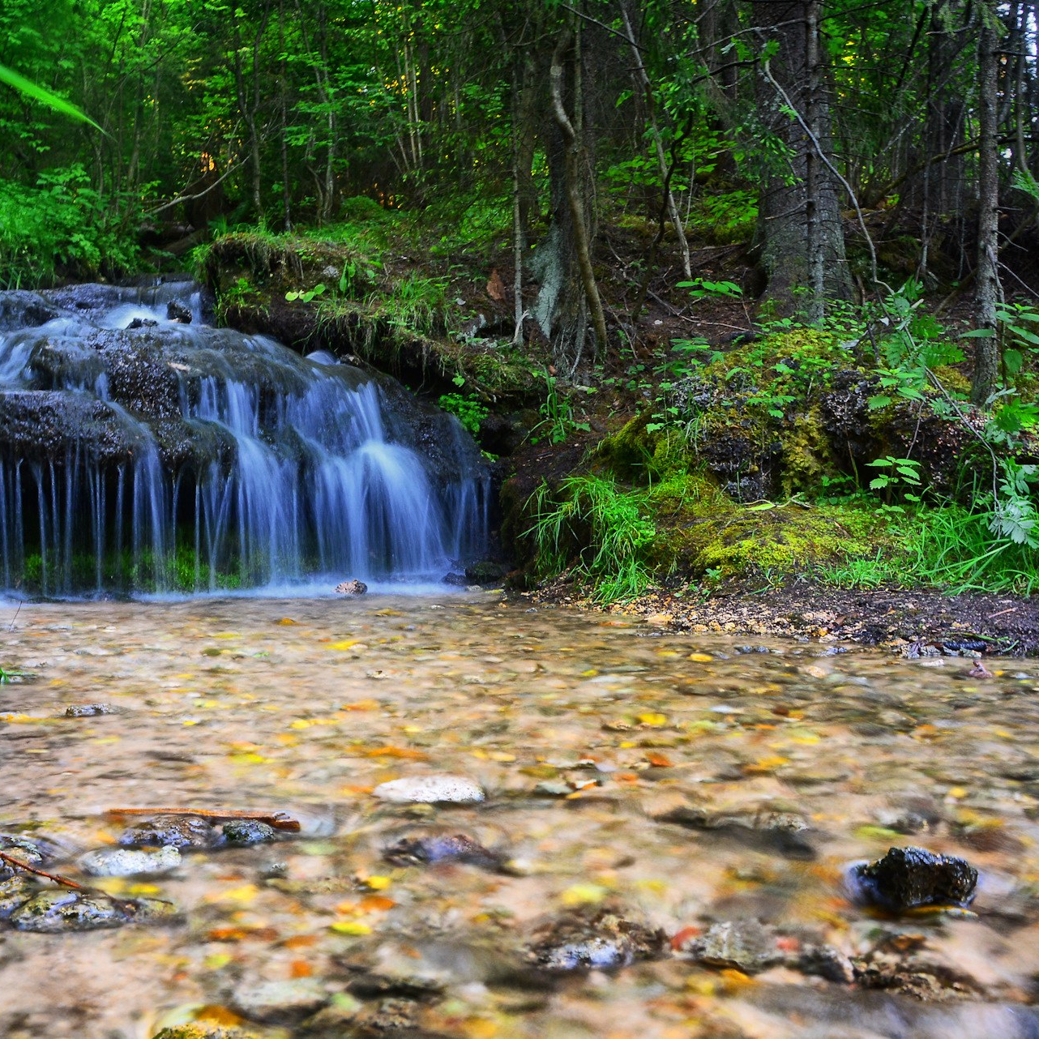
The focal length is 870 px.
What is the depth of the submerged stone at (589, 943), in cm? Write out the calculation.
Edges: (528, 948), (666, 940)
Real size: about 21.5 cm
Size in the image = sqrt((666 - 528)^2 + (948 - 940)^2) = 138 px
Distance from the camera = focal length * real size / size in the image = 870 * 21.5 / 138 = 135.5 cm
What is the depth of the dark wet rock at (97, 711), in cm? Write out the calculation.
Edges: (63, 712), (123, 708)
Real size: about 18.5 cm
Size in the image = sqrt((123 - 63)^2 + (712 - 708)^2) = 60 px
Distance from the camera = focal length * real size / size in the image = 870 * 18.5 / 60 = 268.2 cm
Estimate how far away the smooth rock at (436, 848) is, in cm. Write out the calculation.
Edges: (385, 853), (502, 858)
Real size: about 22.4 cm
Size in the image = sqrt((502 - 385)^2 + (858 - 853)^2) = 117 px
Distance from the camera = focal length * real size / size in the image = 870 * 22.4 / 117 = 166.6 cm
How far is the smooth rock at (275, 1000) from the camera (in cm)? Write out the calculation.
Edges: (233, 1004), (327, 997)
Real size: about 13.1 cm
Size in the image = sqrt((327 - 233)^2 + (1004 - 997)^2) = 94 px
Distance from the camera = focal length * real size / size in the image = 870 * 13.1 / 94 = 121.2 cm
